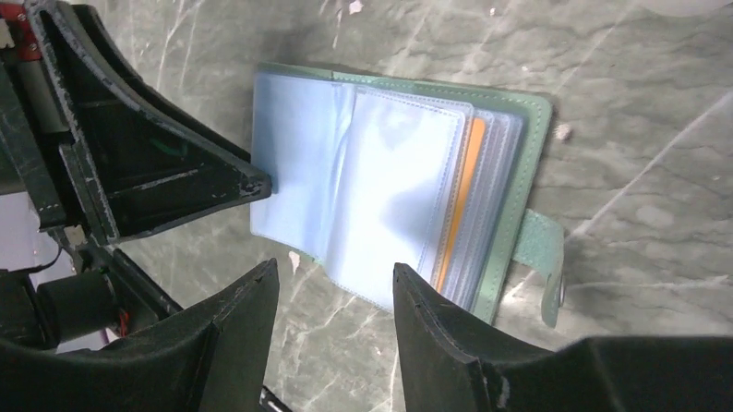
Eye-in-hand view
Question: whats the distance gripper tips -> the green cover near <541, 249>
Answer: 3.2 inches.

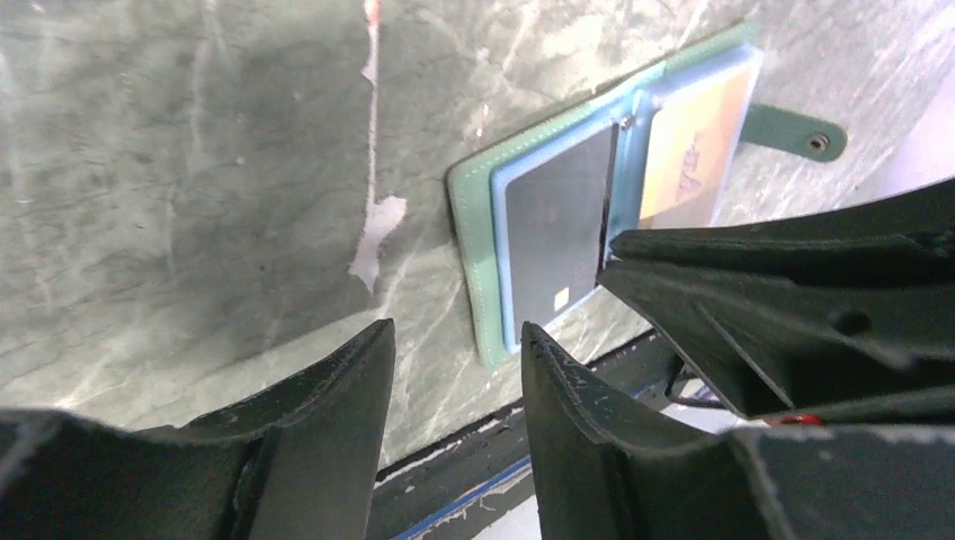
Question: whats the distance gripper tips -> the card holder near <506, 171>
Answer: 2.1 inches.

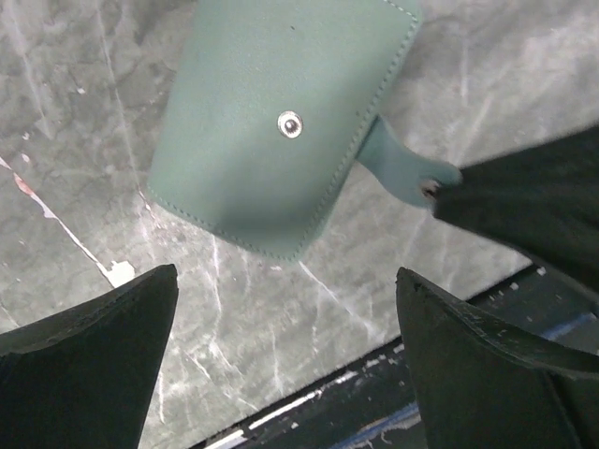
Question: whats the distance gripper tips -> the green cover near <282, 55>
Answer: 3.0 inches.

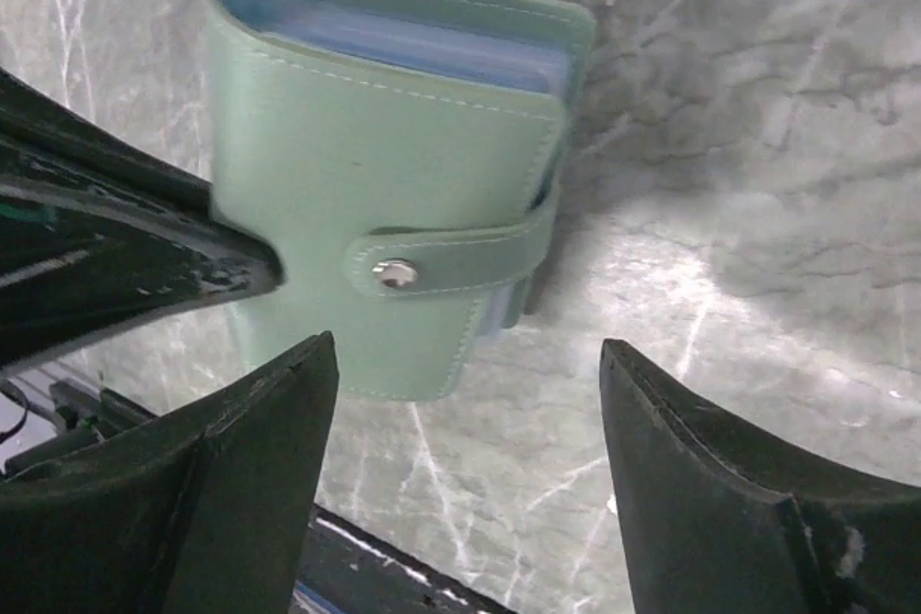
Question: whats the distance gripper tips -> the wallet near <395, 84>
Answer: 2.4 inches.

